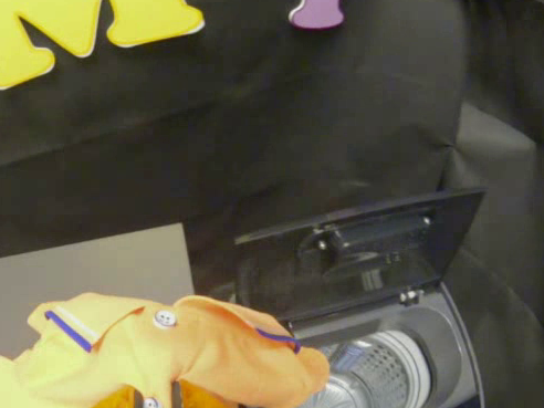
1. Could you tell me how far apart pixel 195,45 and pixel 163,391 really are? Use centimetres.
Approximately 55.1 cm.
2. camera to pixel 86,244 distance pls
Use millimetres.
327 mm from the camera.
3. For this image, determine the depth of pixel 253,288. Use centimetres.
Roughly 42.0 cm from the viewpoint.
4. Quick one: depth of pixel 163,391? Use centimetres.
Pixel 163,391 sits about 10.9 cm away.
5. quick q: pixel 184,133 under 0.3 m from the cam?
No
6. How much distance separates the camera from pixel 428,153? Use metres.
That's 0.824 m.
